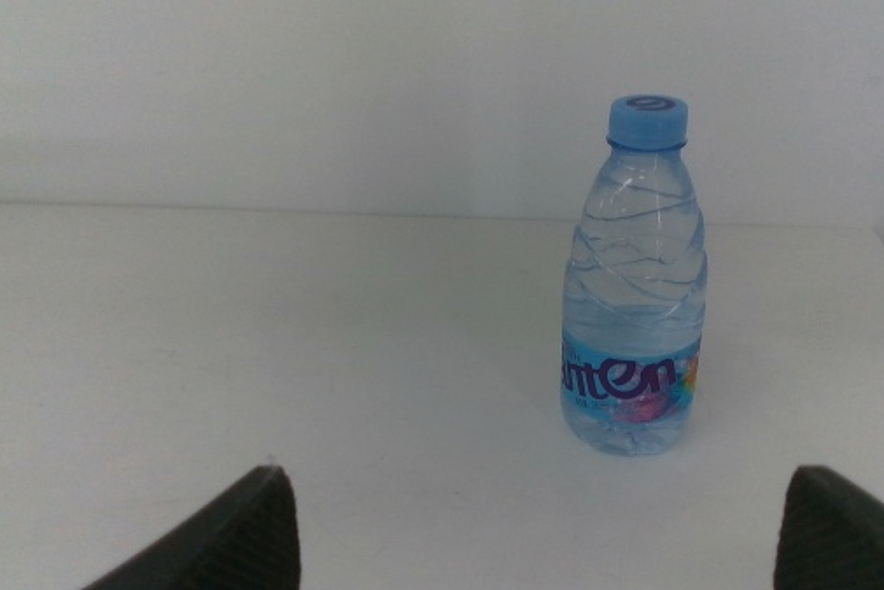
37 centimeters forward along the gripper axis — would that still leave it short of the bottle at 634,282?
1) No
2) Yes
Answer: 1) No
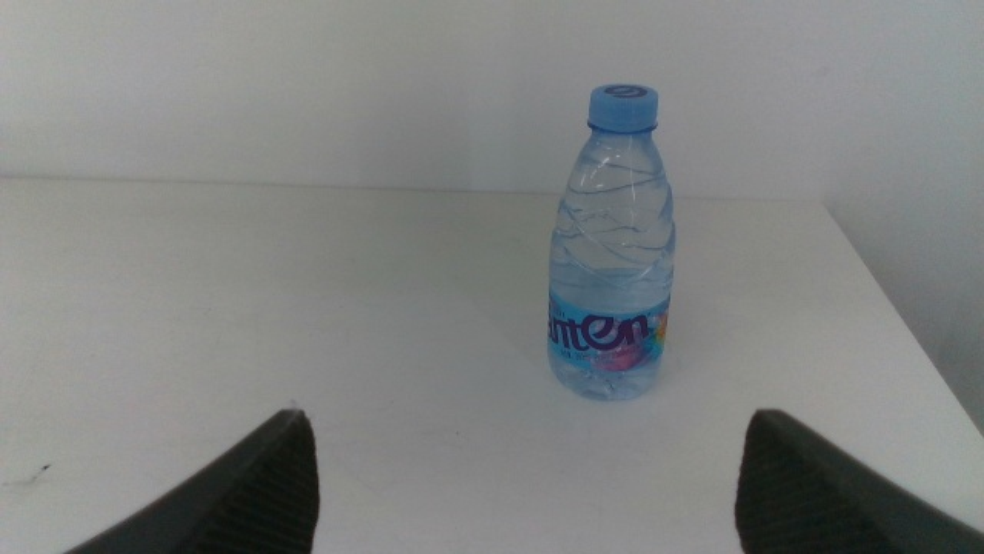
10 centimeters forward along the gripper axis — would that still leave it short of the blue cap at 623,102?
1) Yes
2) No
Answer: 1) Yes
